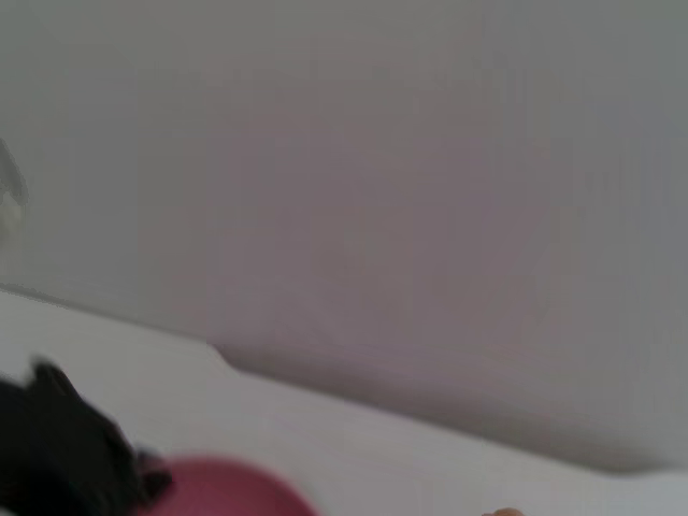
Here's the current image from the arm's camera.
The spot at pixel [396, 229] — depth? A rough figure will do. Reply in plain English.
The camera is 472 millimeters from the spot at pixel [396, 229].

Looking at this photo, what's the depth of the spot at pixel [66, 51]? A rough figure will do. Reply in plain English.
It's about 475 millimeters away.

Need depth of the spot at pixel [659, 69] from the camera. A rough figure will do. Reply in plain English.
About 347 millimeters.

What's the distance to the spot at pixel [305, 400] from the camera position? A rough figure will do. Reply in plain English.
561 millimeters or so.

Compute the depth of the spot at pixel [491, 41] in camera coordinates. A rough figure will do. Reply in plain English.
Around 369 millimeters.

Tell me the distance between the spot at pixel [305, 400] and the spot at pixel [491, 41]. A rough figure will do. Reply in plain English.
332 millimeters or so.

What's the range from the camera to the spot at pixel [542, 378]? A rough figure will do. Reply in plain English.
Roughly 508 millimeters from the viewpoint.

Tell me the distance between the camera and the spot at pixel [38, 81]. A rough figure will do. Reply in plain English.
Maybe 499 millimeters.

